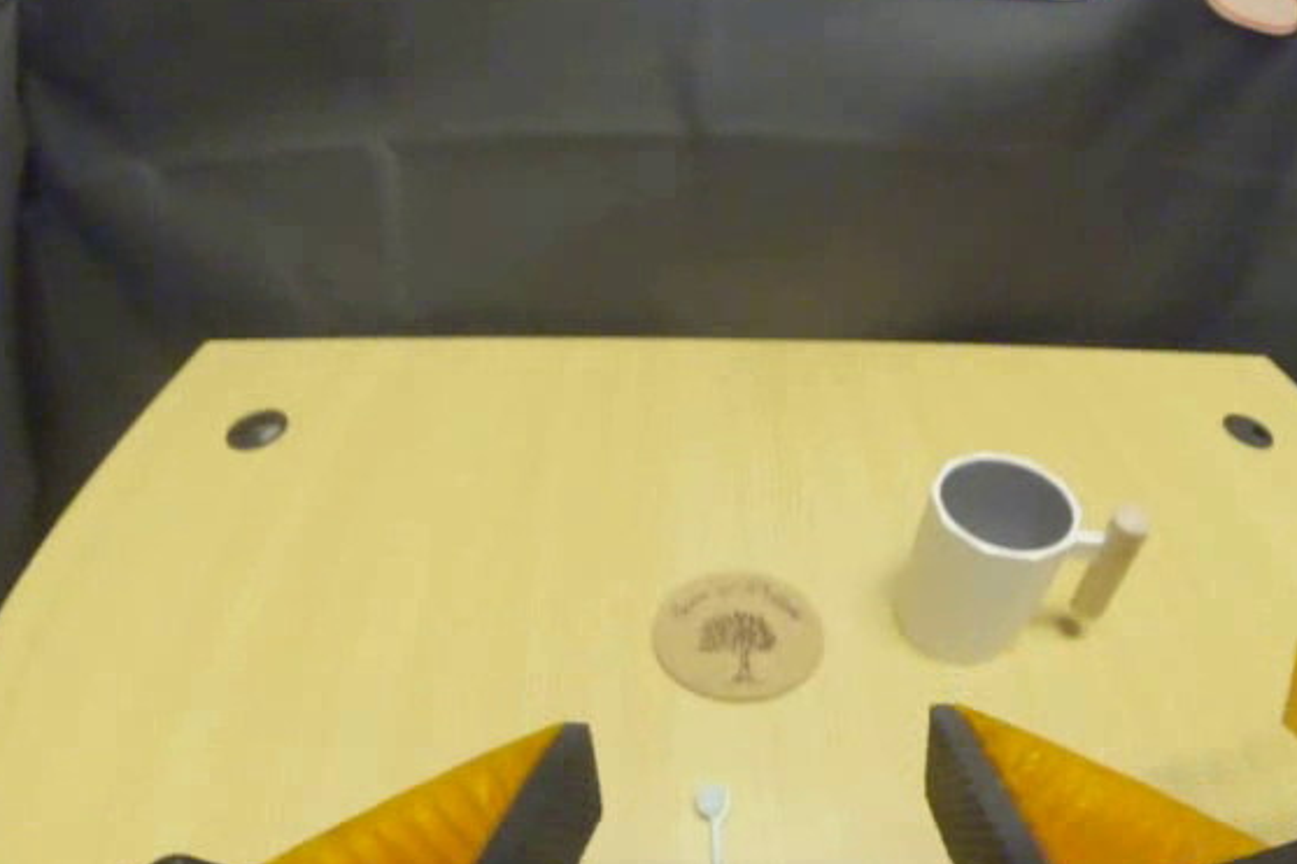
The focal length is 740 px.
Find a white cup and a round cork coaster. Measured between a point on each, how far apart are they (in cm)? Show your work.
White cup: pixel (951, 599), depth ≈ 38.2 cm
Round cork coaster: pixel (734, 618), depth ≈ 41.7 cm
Gap in the image plane ≈ 11.9 cm
Depth gap = 41.7 - 38.2 = 3.5 cm
Distance = √(gap in the image plane² + depth gap²) = √(11.9² + 3.5²) = 12.4 cm
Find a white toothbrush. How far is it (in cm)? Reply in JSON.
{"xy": [713, 792], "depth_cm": 31.7}
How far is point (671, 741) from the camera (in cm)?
34.3
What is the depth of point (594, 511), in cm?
49.7
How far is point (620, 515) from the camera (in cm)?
49.6
